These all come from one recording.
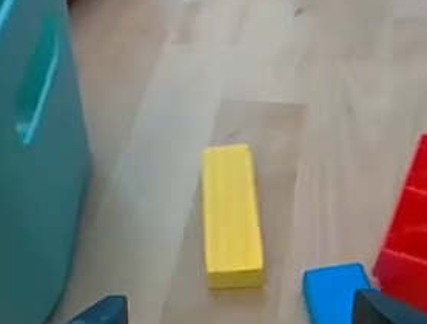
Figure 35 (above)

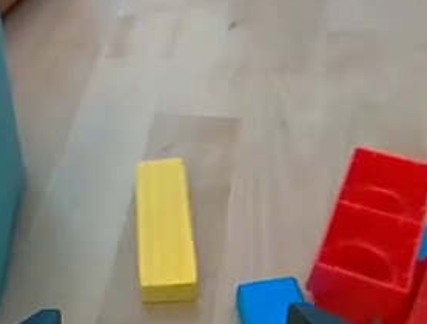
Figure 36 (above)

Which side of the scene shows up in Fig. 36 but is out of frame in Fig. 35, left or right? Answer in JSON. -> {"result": "right"}
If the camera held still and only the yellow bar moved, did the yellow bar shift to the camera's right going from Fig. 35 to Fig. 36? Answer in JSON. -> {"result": "no"}
